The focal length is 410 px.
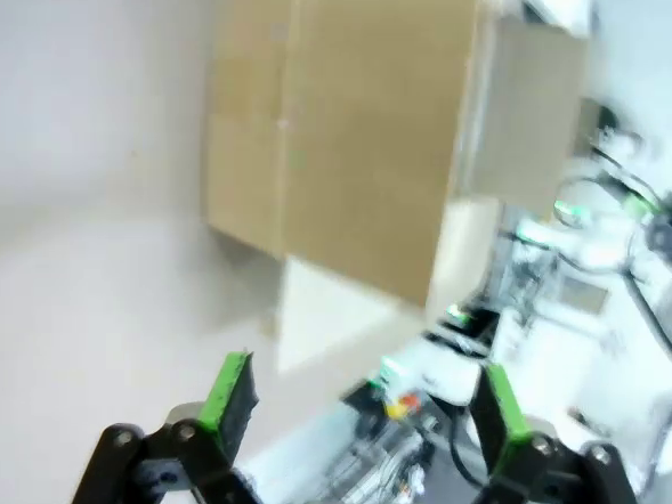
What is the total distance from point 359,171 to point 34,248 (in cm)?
23.7

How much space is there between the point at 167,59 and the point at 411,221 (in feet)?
0.73

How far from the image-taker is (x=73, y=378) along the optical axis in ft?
0.97

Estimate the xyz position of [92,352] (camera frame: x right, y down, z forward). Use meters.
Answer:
(-0.209, 0.085, 0.306)

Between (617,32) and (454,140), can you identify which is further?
(617,32)

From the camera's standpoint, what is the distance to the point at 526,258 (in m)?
1.82

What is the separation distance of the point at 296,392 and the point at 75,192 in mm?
409

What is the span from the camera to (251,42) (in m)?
0.27

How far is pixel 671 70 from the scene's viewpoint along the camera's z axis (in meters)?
2.07

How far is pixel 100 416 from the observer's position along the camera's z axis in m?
0.33

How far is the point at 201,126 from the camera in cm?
32.3

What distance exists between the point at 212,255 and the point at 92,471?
31.1 cm

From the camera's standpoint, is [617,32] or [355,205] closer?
[355,205]

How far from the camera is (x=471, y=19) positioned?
182 millimetres

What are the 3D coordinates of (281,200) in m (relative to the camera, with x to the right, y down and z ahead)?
(-0.038, -0.036, 0.284)

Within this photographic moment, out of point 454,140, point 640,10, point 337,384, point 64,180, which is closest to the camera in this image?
point 454,140

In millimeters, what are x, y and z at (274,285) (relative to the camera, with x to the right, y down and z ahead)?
(-69, 37, 457)

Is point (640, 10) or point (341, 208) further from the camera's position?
point (640, 10)

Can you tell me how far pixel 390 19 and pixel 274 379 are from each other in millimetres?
437

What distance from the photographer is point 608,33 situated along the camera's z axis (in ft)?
7.57

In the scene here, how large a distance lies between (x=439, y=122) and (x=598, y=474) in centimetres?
18.0

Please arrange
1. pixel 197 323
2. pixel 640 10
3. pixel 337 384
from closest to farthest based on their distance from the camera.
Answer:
pixel 197 323 → pixel 337 384 → pixel 640 10

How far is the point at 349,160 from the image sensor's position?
24.5 cm
